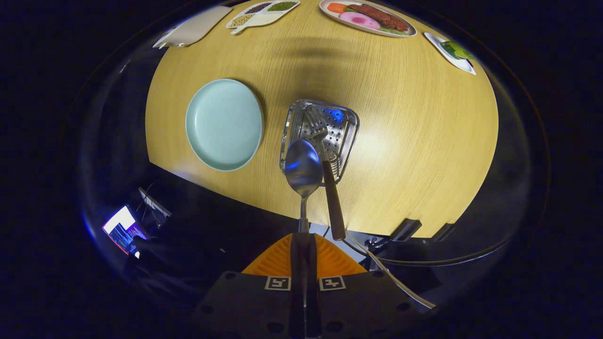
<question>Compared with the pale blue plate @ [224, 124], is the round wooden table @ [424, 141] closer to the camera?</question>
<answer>Yes.</answer>
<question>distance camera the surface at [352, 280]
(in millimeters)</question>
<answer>About 60 millimeters.</answer>
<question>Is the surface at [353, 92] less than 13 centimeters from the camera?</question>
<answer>No.</answer>
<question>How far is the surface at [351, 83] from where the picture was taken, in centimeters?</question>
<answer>About 19.7 centimeters.</answer>
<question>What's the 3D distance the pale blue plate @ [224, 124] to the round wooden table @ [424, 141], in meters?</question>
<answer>About 0.379 meters.</answer>
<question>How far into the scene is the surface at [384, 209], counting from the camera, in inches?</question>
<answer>About 10.9 inches.</answer>
